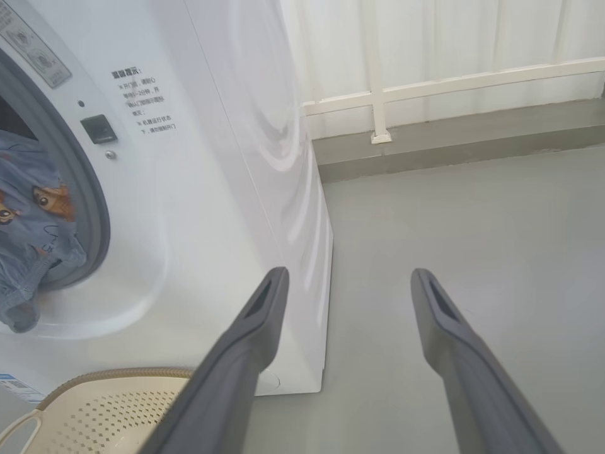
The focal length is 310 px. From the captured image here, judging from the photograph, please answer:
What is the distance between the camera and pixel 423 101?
0.924m

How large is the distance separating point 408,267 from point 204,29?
1.753 feet

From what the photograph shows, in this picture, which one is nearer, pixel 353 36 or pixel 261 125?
pixel 261 125

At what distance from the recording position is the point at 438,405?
1.336ft

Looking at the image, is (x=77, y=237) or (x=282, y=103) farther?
(x=282, y=103)

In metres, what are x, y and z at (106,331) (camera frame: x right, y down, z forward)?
(-0.243, 0.131, 0.409)

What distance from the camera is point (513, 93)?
87.0cm

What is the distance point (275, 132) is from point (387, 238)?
416mm

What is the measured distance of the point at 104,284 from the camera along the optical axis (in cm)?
38.0

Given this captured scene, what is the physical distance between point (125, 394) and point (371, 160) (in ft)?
2.503

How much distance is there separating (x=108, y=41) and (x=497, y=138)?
35.75 inches

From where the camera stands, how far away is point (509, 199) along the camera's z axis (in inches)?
26.88

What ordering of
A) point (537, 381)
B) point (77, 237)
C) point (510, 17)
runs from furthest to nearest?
1. point (510, 17)
2. point (537, 381)
3. point (77, 237)

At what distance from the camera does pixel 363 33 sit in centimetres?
78.5

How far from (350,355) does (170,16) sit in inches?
19.41

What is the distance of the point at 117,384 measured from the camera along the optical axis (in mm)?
465

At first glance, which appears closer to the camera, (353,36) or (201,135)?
(201,135)

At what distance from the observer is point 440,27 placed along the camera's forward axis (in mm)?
757

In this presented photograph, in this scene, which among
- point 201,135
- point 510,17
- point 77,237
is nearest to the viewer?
point 201,135

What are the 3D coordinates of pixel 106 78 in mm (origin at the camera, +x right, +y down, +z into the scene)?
(-130, -99, 217)

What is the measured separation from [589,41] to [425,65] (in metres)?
0.457

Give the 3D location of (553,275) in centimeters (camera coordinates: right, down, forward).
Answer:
(45.5, 8.9, 50.2)

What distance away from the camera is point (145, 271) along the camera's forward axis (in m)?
0.354
